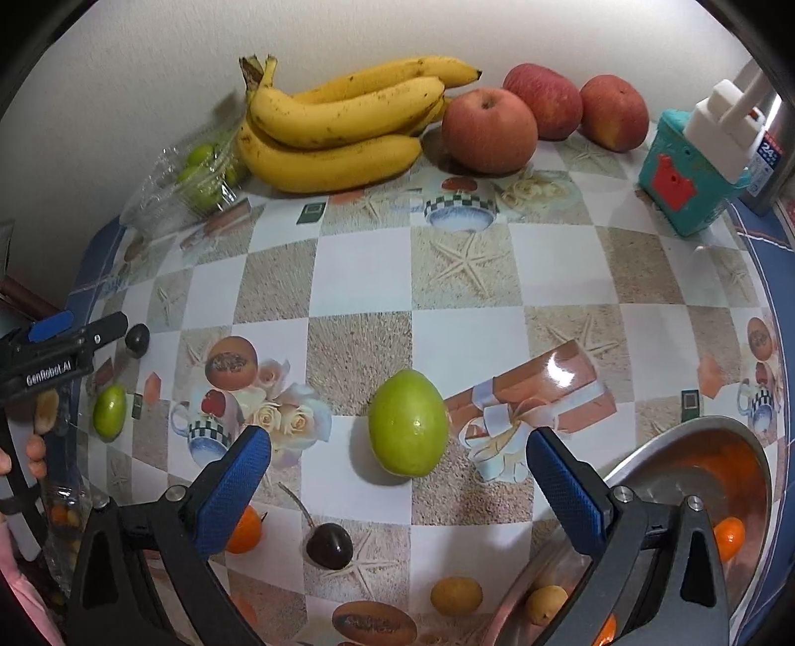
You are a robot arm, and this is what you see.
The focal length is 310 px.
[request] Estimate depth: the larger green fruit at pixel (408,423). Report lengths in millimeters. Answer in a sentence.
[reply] Along the camera's viewing axis, the larger green fruit at pixel (408,423) is 130 mm out.
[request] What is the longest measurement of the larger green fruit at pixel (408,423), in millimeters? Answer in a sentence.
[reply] The physical length of the larger green fruit at pixel (408,423) comes to roughly 53 mm.
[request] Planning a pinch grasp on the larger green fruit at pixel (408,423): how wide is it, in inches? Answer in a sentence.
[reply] Side to side, the width of the larger green fruit at pixel (408,423) is about 1.4 in.
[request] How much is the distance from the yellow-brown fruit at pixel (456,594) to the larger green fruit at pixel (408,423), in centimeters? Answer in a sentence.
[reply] Measured in 3D, the distance from the yellow-brown fruit at pixel (456,594) to the larger green fruit at pixel (408,423) is 9.5 cm.
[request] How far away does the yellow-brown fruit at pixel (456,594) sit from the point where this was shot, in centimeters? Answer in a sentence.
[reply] Along the camera's viewing axis, the yellow-brown fruit at pixel (456,594) is 11.1 cm out.
